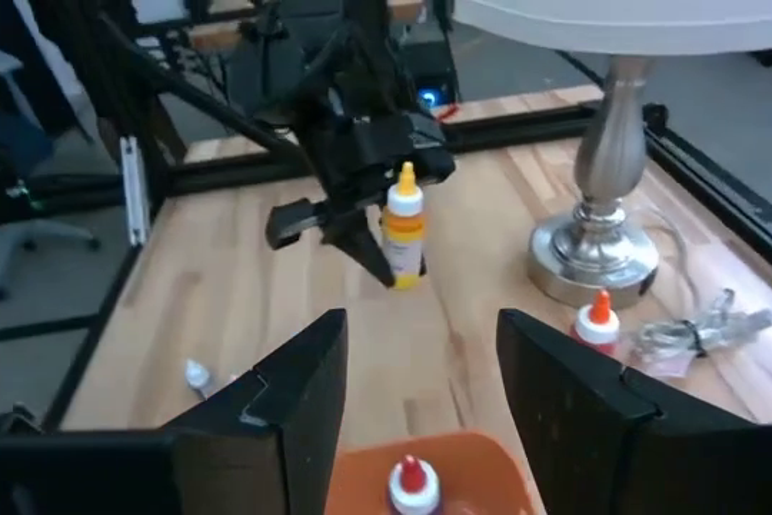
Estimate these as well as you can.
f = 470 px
1. Toward the yellow-capped bottle at pixel (405, 216) in the image: is the orange tray at pixel (483, 491) moved up or down?
up
2. Which way — right or left — should the gripper move to back off from the orange tray at pixel (483, 491)?
left
3. Along the gripper's pointing axis, does a displacement of 8 centimetres leave the fingertips short of the plane level with the orange tray at pixel (483, 491)?
yes
4. Does a forward move of 17 centimetres take the gripper's fingertips past the yellow-capped bottle at pixel (405, 216)?
no
